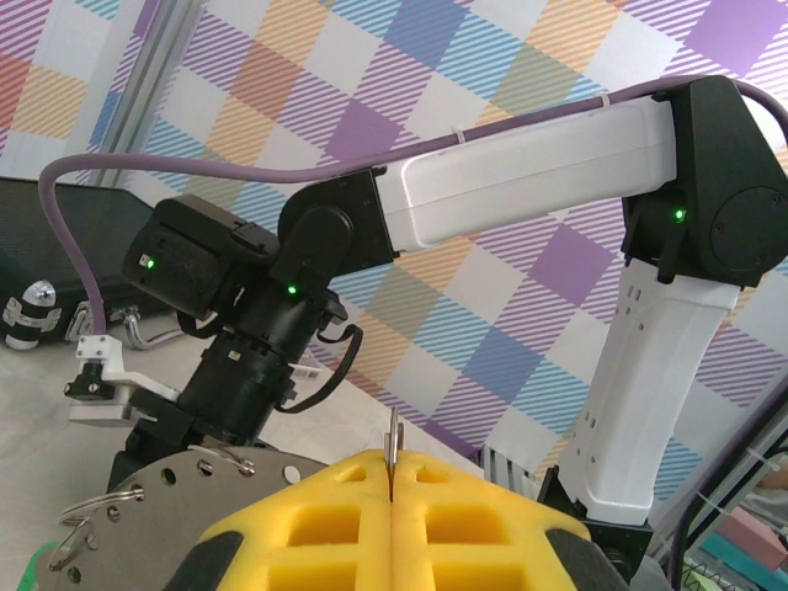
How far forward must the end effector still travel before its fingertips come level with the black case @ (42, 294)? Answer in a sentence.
Along where the gripper points, the separation between its tips and the black case is 27.4 cm.
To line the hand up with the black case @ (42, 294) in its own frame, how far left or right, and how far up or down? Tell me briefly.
Go 27.3 cm to the left and 9.2 cm down.
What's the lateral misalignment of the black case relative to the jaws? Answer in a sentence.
Measured sideways from the fingers, the position of the black case is 27.3 cm to the left.
